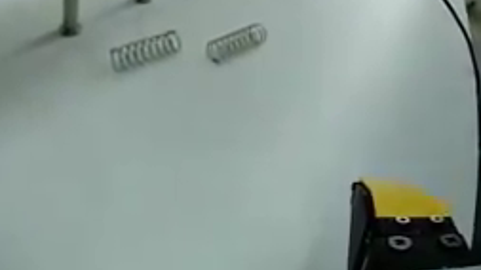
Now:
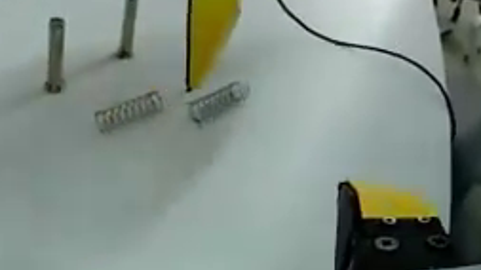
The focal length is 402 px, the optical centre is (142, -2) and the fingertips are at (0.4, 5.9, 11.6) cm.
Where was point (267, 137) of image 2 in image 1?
[288, 81]
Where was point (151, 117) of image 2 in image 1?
[168, 57]
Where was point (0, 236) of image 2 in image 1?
[6, 177]
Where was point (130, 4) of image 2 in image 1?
out of view
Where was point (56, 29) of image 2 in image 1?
out of view
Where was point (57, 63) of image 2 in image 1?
[73, 6]
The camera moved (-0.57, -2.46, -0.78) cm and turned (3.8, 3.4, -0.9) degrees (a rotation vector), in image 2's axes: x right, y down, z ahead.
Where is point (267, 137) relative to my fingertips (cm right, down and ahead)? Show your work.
Match in image 1: (288, 81)
Lens distortion: too large to triangulate
Depth by eye ≈ 27.2 cm
Right of the camera ≈ 9.1 cm
Down from the camera ≈ 10.2 cm
Offset = (right, down, depth) - fingertips = (9.1, 10.2, 27.2) - (0.4, 5.9, 11.6) = (8.7, 4.3, 15.6) cm
Between the fingers? no
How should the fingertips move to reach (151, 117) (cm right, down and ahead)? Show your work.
Match in image 1: (168, 57)
Lens distortion: too large to triangulate
Depth by eye ≈ 28.1 cm
Right of the camera ≈ 0.6 cm
Down from the camera ≈ 8.6 cm
Offset = (right, down, depth) - fingertips = (0.6, 8.6, 28.1) - (0.4, 5.9, 11.6) = (0.2, 2.7, 16.5) cm
Between the fingers? no
